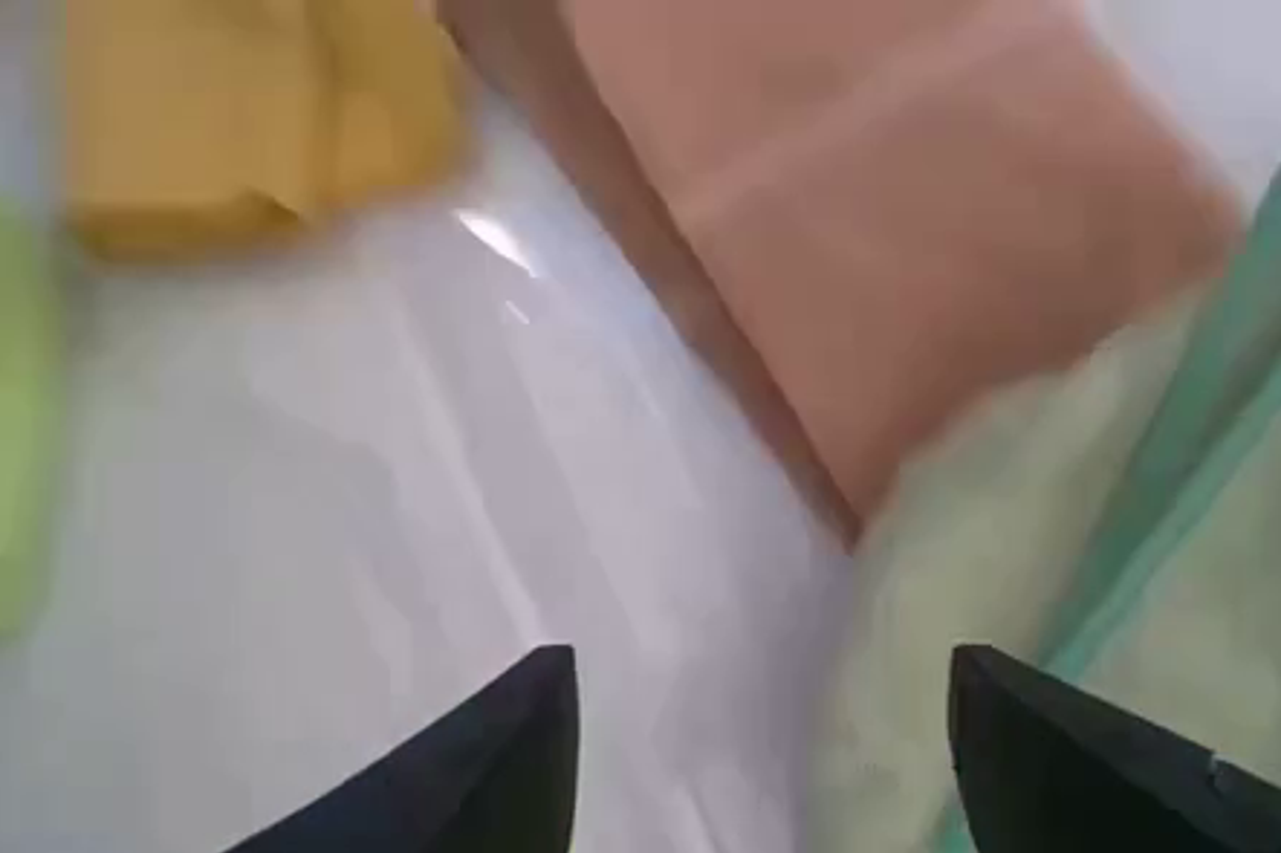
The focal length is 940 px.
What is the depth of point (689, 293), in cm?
28.2
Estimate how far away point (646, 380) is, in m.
0.283
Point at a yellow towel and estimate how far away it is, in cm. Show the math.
Pixel: (258, 111)
Endpoints: (67, 130), (461, 130)
Size in the image = 461 - 67 = 394 px
True size ≈ 12.1 cm
Depth = focal length * true size / size in the image = 940 * 12.1 / 394 = 28.9 cm
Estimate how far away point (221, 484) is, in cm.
29.6
